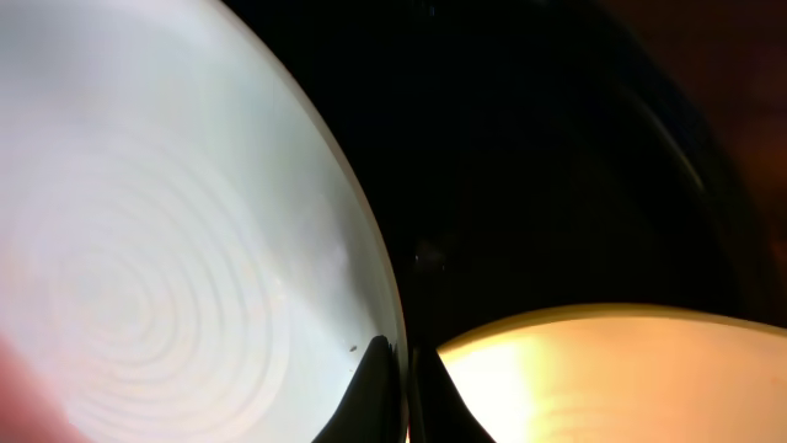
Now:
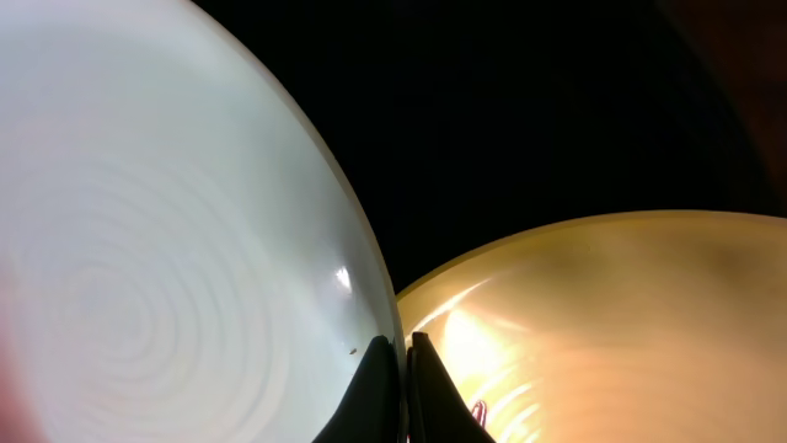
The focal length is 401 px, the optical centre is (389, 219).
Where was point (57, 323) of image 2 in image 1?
[65, 337]
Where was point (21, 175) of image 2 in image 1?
[35, 193]
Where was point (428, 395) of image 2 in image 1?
on the gripper
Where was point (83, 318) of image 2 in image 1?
[91, 332]
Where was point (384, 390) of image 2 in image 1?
on the gripper
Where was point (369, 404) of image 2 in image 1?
on the gripper
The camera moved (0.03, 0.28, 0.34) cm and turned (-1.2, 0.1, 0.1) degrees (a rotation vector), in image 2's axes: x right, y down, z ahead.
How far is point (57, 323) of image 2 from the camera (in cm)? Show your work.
Same point in image 1: (65, 337)
Lens distortion: small
Corrected for the turn = (65, 337) rotated by (1.2, -0.1, -0.1) degrees = (66, 329)
Parallax in x = 66 - 57 = 9 px, too small to triangulate
Depth ≈ 12.8 cm
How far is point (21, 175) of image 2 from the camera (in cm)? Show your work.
Same point in image 1: (35, 193)
Lens distortion: small
Corrected for the turn = (35, 193) rotated by (1.2, -0.1, -0.1) degrees = (33, 185)
Parallax in x = 33 - 21 = 12 px
Pixels from centre = 33 - 389 = -356 px
Depth = (focal length * move right - pixels from centre * move ahead) / parallax = (401 * 0.03 - (-356) * 0.34) / 12 = (12.03 - (-121.04)) / 12 = 133.07 / 12 = 11.1 cm
